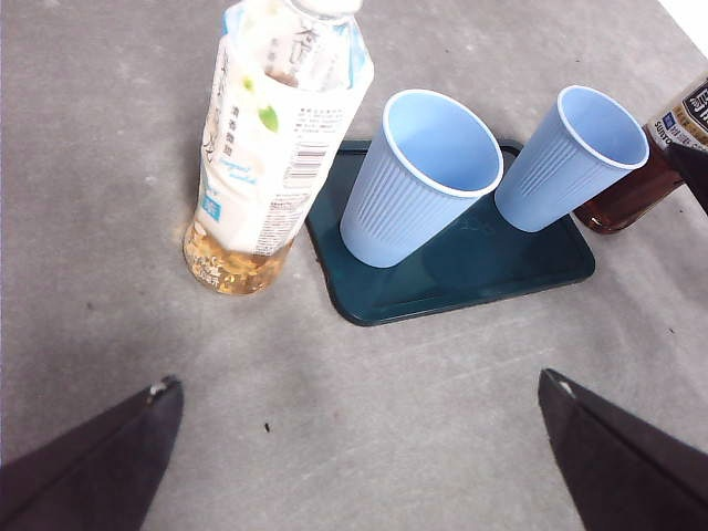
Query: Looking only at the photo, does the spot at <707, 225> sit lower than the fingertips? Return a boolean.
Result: False.
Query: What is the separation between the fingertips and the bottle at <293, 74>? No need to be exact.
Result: 143 mm.
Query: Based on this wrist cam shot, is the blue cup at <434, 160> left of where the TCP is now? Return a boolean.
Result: False
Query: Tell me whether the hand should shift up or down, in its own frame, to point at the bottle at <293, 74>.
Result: Up.
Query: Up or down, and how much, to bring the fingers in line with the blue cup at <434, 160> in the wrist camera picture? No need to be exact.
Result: 14 mm up.
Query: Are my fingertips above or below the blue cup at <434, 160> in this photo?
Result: Below.
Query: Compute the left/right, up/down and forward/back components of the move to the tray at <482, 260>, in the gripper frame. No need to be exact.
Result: 105 mm right / 78 mm down / 308 mm forward.
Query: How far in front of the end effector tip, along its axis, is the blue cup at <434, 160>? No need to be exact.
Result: 269 mm.
